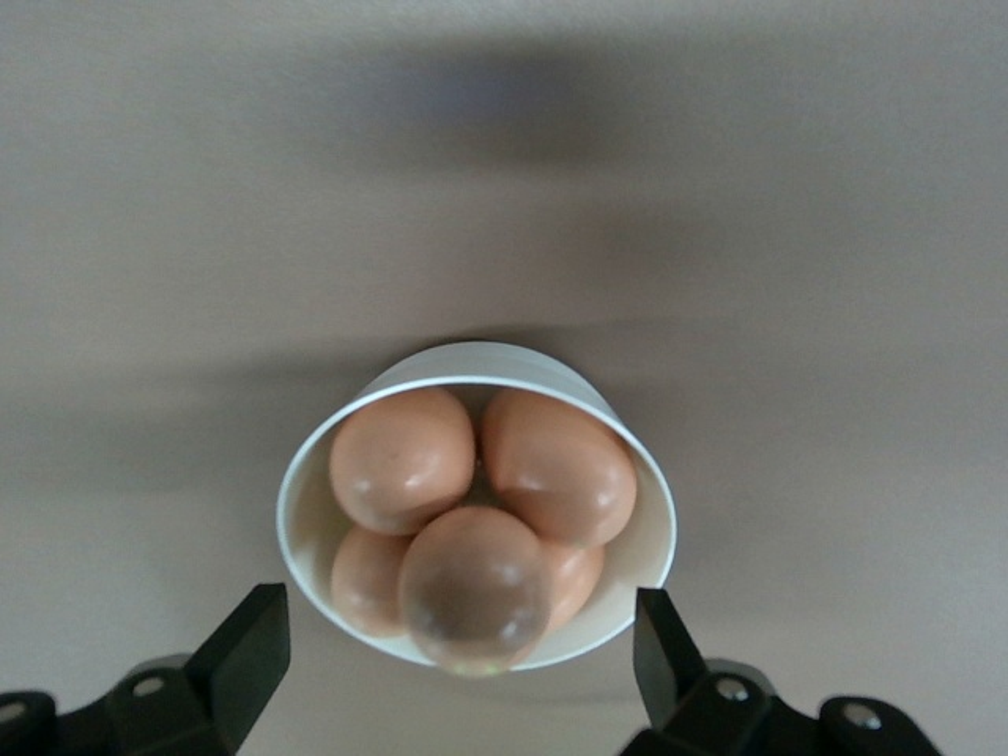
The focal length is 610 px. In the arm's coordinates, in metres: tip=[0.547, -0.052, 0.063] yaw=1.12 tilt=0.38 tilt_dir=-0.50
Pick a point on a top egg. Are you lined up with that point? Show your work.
Top egg: at (473, 586)
Spot straight below the gripper: (467, 602)
Offset right in the picture ≈ 0.001 m
Offset up in the picture ≈ 0.011 m
Picture right, in the arm's axes = (cos(yaw), sin(yaw)) = (cos(1.12), sin(1.12)) = (0.436, 0.900)
Picture up, in the arm's axes = (-sin(yaw), cos(yaw)) = (-0.900, 0.436)
Move = offset right · picture right + offset up · picture up = 0.001 · (0.436, 0.900) + 0.011 · (-0.900, 0.436) = (-0.009, 0.006) m
Target = tip + move = (0.547, -0.052) + (-0.009, 0.006) = (0.538, -0.046) m
Length of the move = √((-0.009)² + 0.006²) = 0.011 m
Lined up (within 0.02 m)? 0.011 < 0.02, so yes
